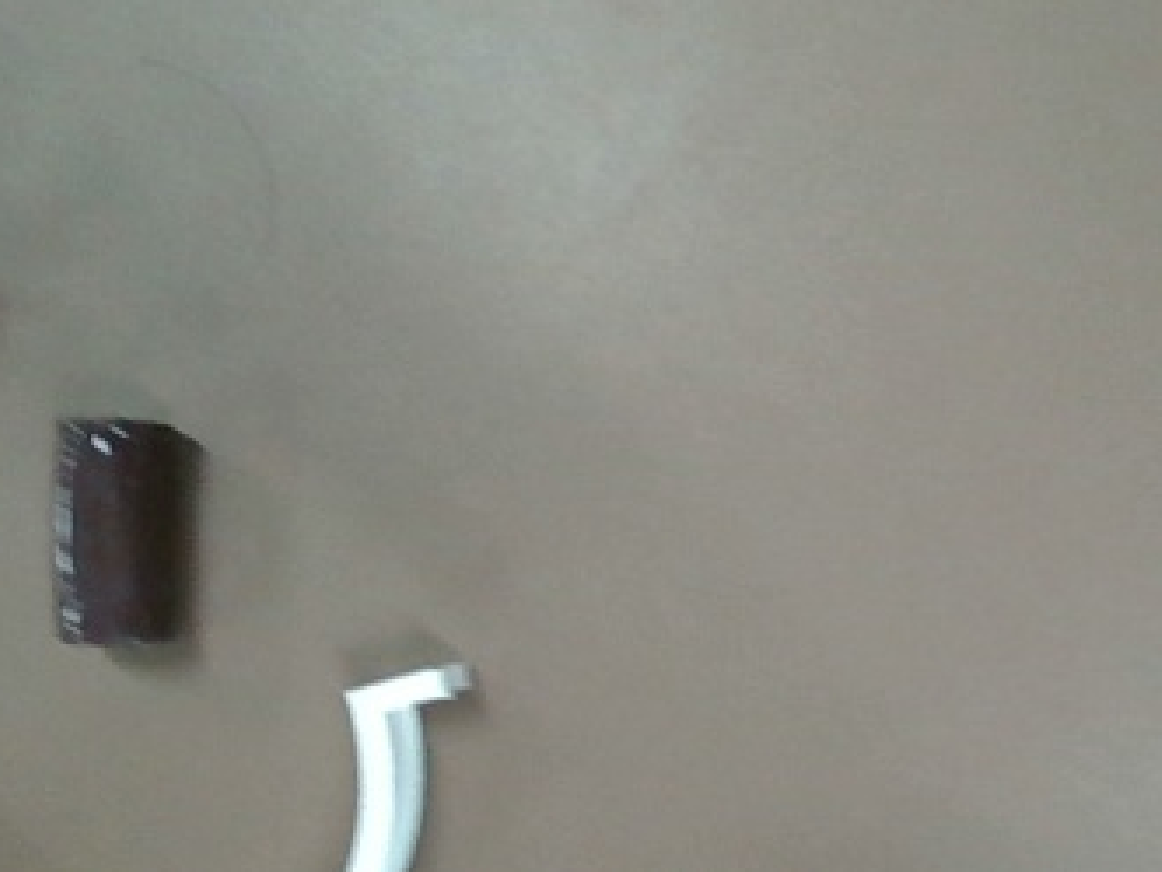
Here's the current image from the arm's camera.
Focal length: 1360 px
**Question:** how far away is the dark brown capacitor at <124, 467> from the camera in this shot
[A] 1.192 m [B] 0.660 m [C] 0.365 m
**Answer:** C

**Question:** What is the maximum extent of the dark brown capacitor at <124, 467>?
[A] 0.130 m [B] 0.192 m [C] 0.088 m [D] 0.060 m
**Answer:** D

